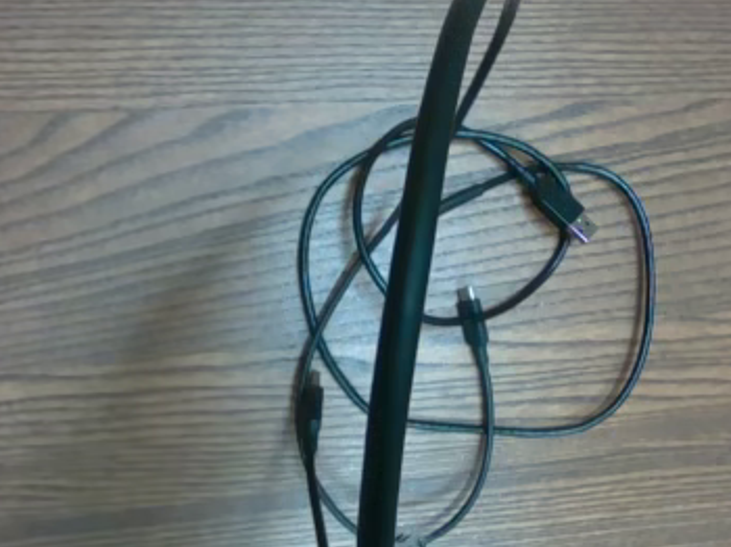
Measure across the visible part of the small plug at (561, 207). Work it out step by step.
Real span ≈ 4.1 cm
Edges: (536, 182), (589, 235)
Apparent span = √((589 - 536)² + (235 - 182)²) = 75 px
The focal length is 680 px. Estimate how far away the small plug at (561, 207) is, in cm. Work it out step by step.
Distance from the camera = focal length · real span / apparent span = 680 · 4.1 / 75 = 37.2 cm
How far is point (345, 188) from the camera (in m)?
0.343
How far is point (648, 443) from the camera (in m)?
0.380
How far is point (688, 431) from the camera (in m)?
0.384
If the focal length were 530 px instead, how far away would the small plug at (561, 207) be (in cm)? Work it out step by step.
Distance from the camera = focal length · real span / apparent span = 530 · 4.1 / 75 = 29.0 cm
